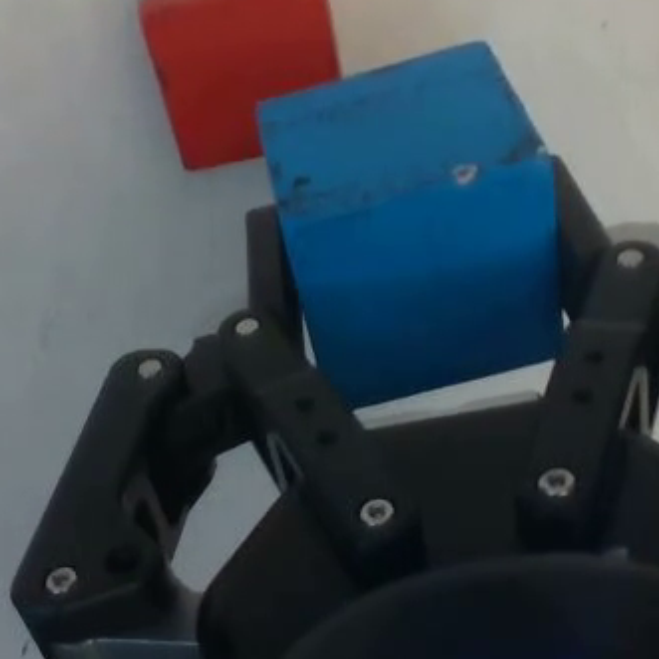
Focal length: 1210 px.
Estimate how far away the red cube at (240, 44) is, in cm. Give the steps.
Physical size ≈ 4.9 cm
Edges: (153, 65), (332, 23)
Apparent size = √((332 - 153)² + (65 - 23)²) = 184 px
Distance = focal length · physical size / apparent size = 1210 · 4.9 / 184 = 32.2 cm
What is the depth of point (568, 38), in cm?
37.6
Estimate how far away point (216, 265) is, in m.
0.42
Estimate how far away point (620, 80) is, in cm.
38.5
